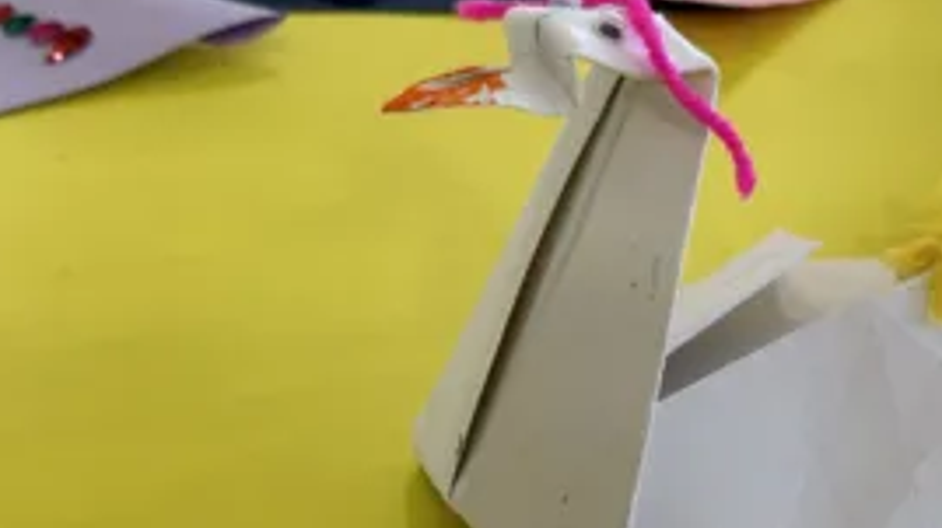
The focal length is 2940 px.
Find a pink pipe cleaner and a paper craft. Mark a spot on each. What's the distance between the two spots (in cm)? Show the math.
Pink pipe cleaner: pixel (656, 61), depth ≈ 54.4 cm
Paper craft: pixel (716, 375), depth ≈ 58.7 cm
Offset across the image ≈ 6.2 cm
Depth offset = 58.7 − 54.4 = 4.3 cm
Total distance = √(offset across the image² + depth offset²) = √(6.2² + 4.3²) = 7.5 cm
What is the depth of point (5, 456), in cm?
60.5
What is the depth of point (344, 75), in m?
0.745
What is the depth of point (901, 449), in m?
0.592
